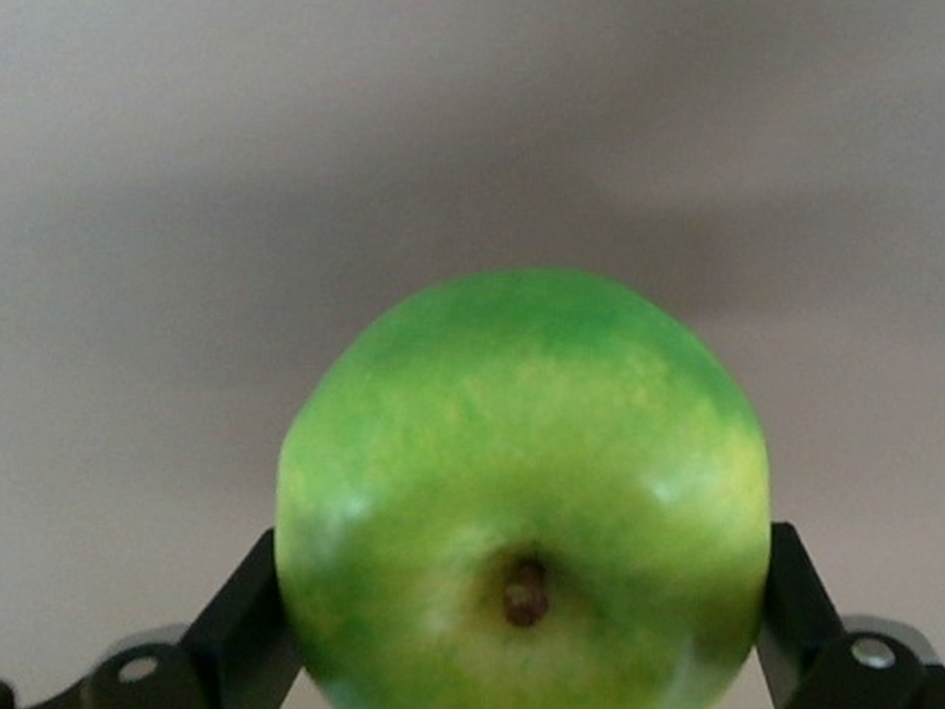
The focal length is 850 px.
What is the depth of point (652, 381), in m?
0.124
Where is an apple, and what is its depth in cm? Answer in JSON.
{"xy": [526, 504], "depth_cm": 11.6}
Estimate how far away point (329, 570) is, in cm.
11.8
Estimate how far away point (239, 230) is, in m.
0.277
